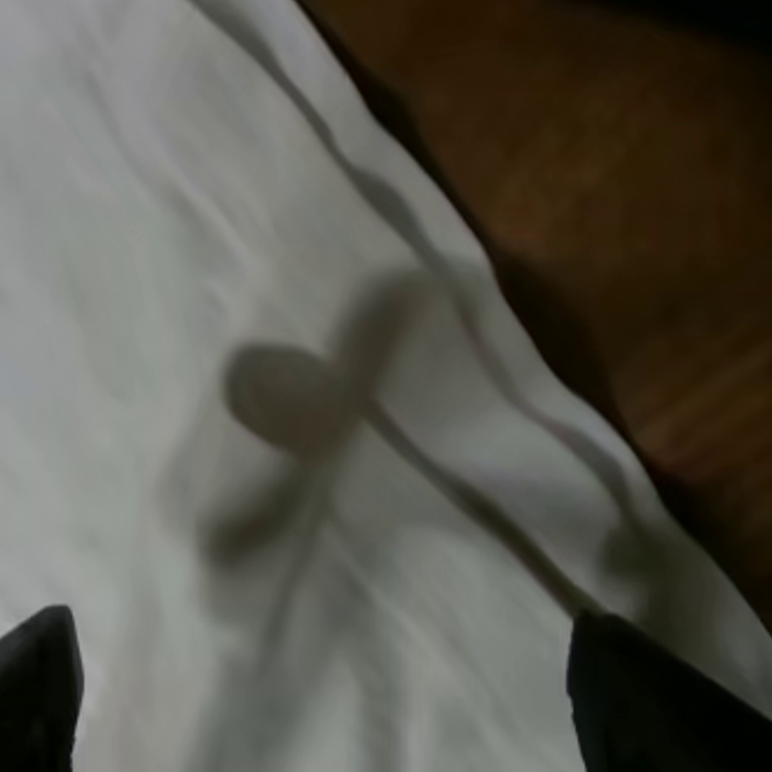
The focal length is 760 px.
(1) How far must the arm move sideways so the gripper is aligned with the white fabric @ (76, 190) in mm?
Solution: left 55
(2) How far is the white fabric @ (76, 190) from the tool's pointing line, up or down, in the wrist camera image in mm?
Solution: up 40
(3) Along the approach axis only, how far from the fingertips to the white fabric @ (76, 190) in mm? Just the number.
Solution: 83
